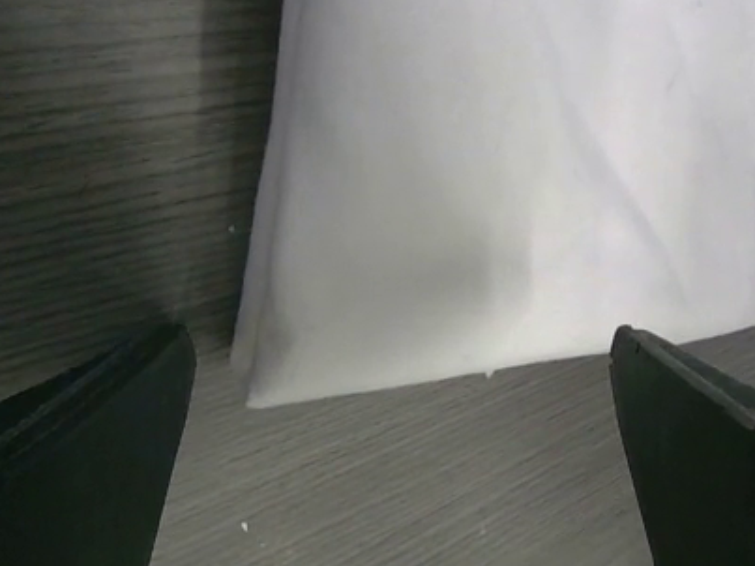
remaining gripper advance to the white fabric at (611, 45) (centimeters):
6.1
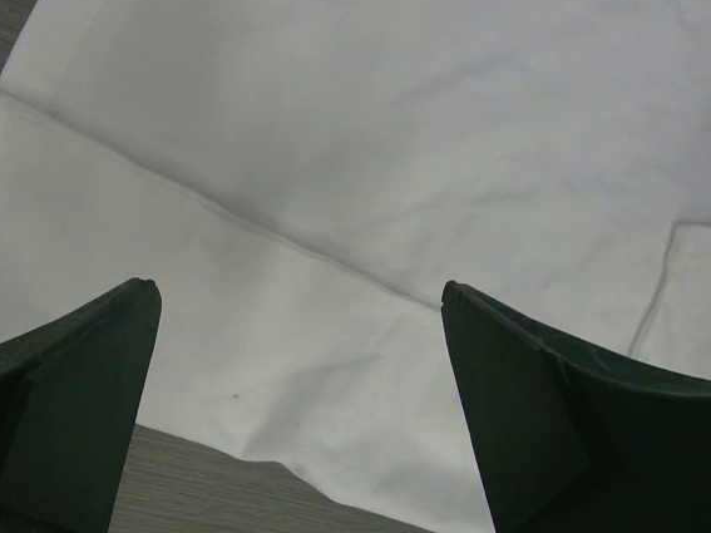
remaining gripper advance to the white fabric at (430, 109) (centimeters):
12.0
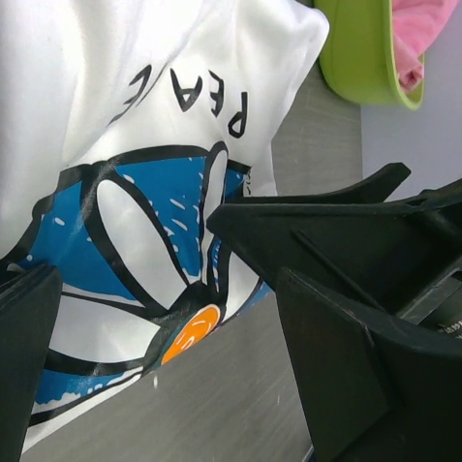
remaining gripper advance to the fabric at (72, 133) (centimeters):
2.5
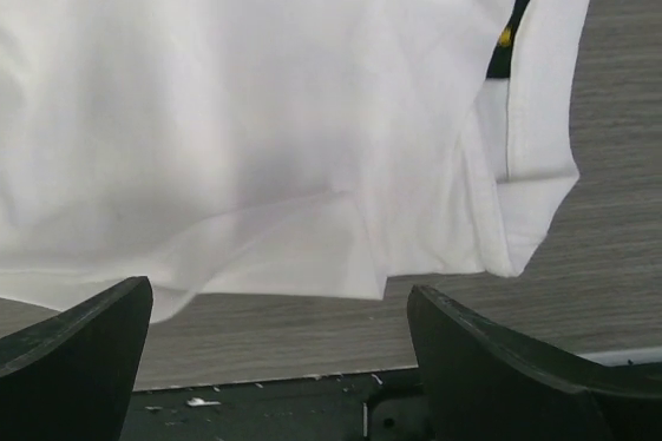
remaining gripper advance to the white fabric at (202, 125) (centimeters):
8.9
